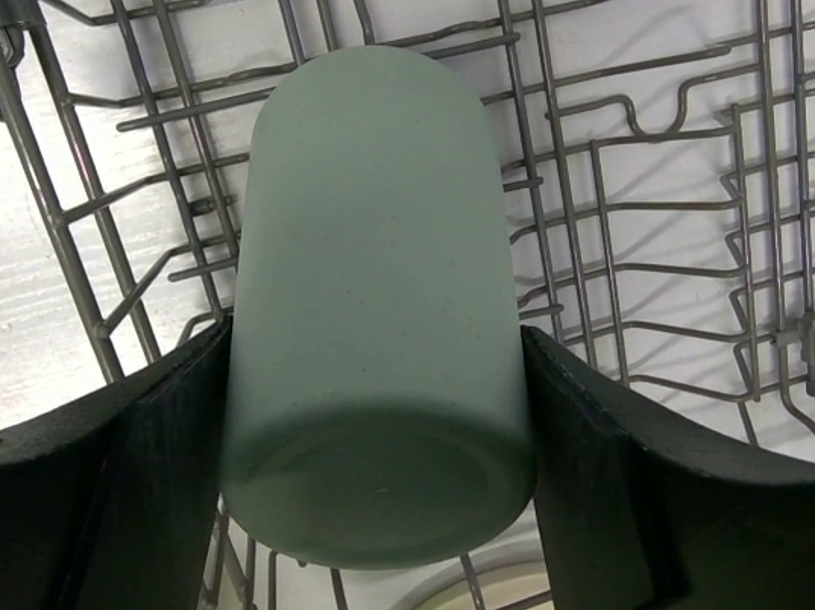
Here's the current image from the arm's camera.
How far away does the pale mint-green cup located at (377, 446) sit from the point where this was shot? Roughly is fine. Looks like 11 centimeters.
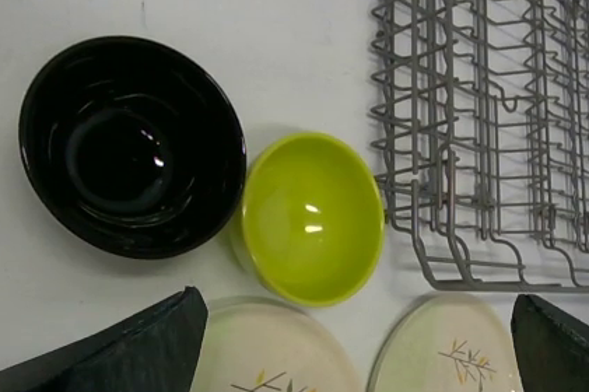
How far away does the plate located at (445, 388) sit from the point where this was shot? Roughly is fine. Looks like 50 centimeters.
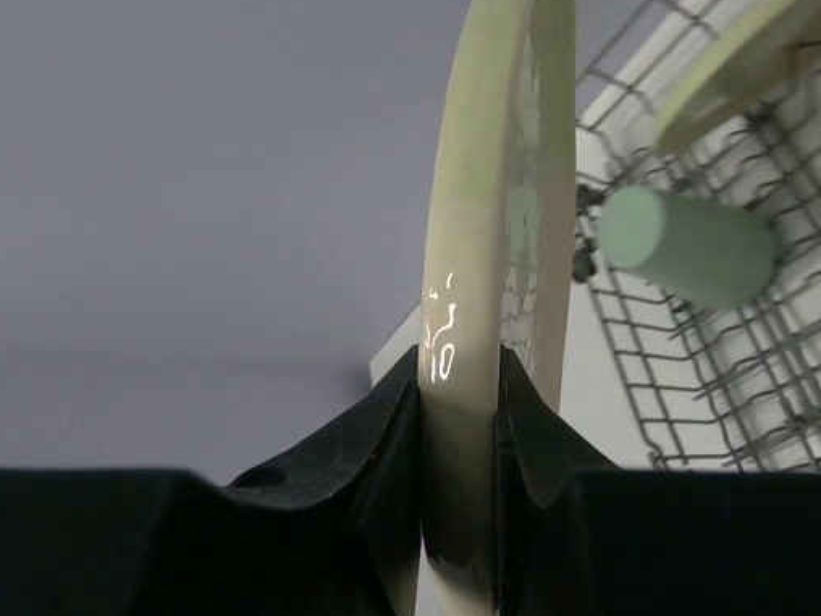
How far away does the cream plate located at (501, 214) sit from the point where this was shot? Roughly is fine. Looks like 12 centimeters.
